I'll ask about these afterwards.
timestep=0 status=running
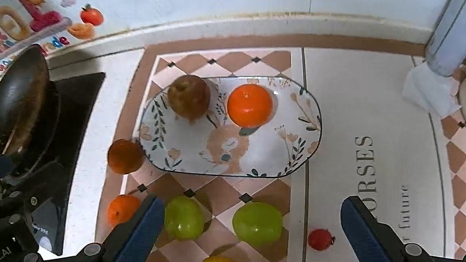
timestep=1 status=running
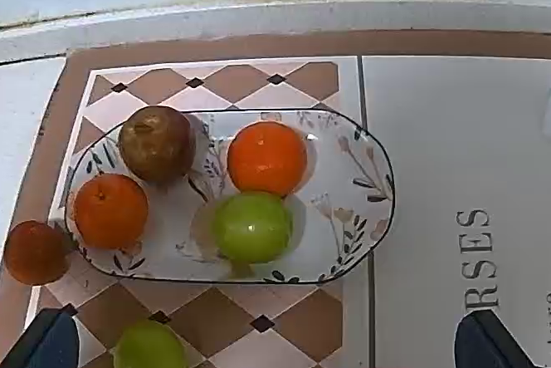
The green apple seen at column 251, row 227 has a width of 59 mm.
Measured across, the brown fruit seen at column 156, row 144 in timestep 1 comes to 65 mm.
